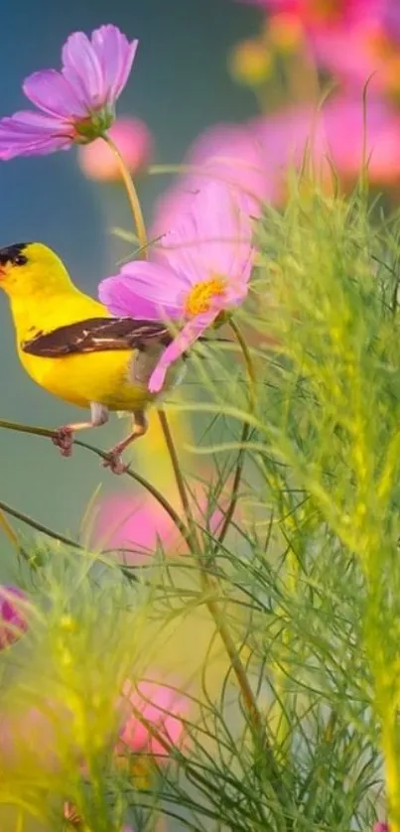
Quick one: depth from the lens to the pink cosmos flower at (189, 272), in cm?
61.5 centimeters, roughly.
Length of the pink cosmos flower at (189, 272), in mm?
Roughly 79 millimeters at its longest.
